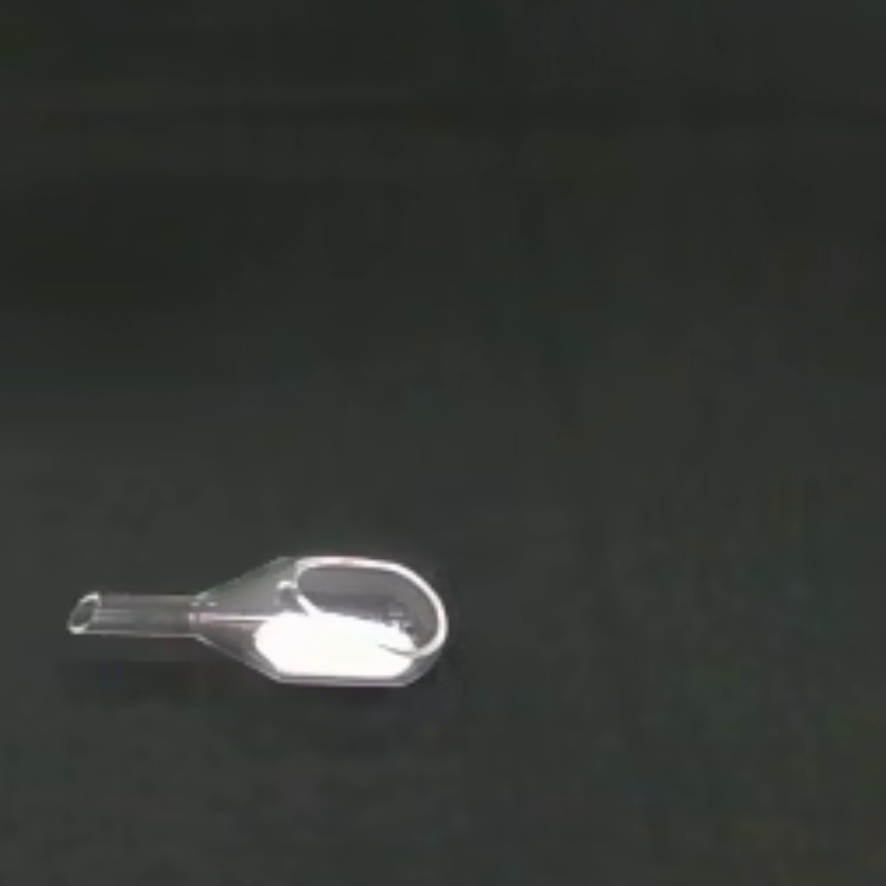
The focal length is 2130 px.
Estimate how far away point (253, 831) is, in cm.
56.7
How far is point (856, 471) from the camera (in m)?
0.67
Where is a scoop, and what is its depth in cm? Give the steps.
Pixel: (299, 625)
Opposite edges: (79, 603), (446, 629)
Span in the image = √((446 - 79)² + (629 - 603)²) = 368 px
True span ≈ 10.5 cm
Distance from the camera = focal length · true span / span in the image = 2130 · 10.5 / 368 = 60.8 cm
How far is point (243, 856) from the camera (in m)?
0.56
